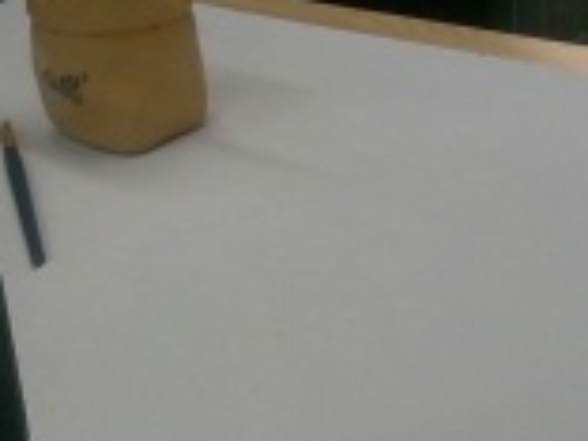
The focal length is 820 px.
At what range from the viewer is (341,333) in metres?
0.264

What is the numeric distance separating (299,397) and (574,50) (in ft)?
1.271

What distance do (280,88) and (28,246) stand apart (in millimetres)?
185

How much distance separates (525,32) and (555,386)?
170.6 cm

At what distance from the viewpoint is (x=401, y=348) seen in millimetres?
253

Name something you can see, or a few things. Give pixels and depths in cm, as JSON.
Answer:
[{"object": "pot", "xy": [114, 43], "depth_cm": 37.9}]

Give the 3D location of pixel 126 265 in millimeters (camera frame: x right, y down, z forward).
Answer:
(-62, 18, 315)

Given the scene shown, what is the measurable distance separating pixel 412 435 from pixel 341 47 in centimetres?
34.5

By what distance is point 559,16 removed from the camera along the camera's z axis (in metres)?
1.978

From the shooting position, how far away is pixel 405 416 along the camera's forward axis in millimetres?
226

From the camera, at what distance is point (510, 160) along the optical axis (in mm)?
360

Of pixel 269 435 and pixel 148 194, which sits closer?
pixel 269 435

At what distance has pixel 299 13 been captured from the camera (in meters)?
0.654

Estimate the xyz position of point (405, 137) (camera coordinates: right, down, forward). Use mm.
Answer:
(54, -39, 393)

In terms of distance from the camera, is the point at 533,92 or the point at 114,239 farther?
the point at 533,92

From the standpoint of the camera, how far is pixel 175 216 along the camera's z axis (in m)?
0.348

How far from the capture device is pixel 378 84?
459mm

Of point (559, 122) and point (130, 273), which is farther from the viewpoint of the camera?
point (559, 122)
